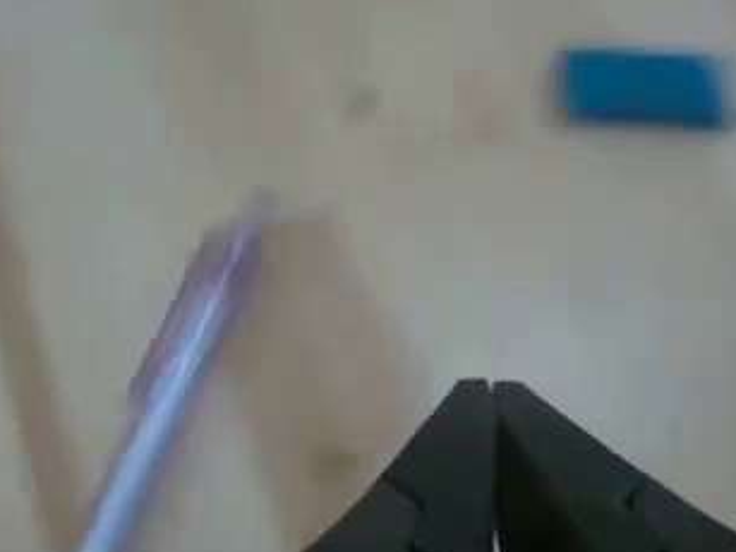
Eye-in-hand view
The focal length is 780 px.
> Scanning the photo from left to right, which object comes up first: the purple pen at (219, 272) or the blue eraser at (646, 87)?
the purple pen
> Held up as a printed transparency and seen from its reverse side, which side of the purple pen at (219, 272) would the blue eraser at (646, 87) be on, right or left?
left
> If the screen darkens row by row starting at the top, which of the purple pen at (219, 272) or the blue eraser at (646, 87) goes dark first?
the blue eraser
